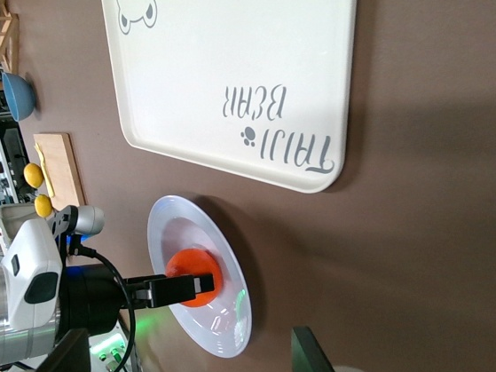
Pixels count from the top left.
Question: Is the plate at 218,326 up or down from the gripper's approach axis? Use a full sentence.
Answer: In gripper coordinates, the vertical direction toward the plate at 218,326 is down.

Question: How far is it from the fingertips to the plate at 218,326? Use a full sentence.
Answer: The distance separating the plate at 218,326 from the fingertips is 30.1cm.

